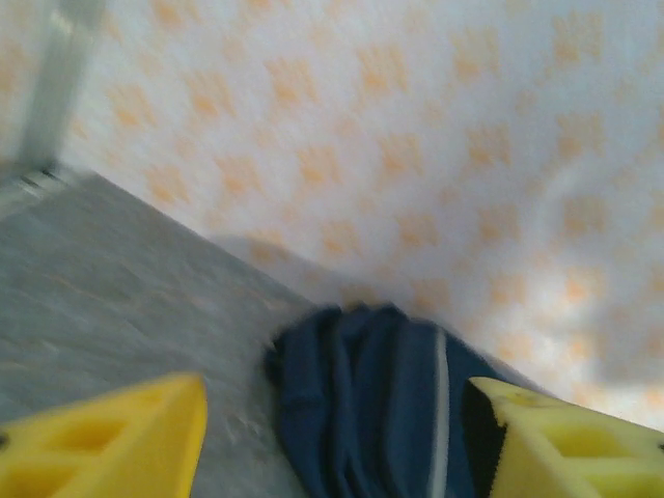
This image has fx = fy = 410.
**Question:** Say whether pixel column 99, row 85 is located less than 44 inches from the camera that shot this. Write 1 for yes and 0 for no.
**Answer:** 1

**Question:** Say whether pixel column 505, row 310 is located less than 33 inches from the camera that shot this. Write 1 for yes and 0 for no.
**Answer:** 1

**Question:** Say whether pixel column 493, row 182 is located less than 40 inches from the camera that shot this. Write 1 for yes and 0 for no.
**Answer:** 1

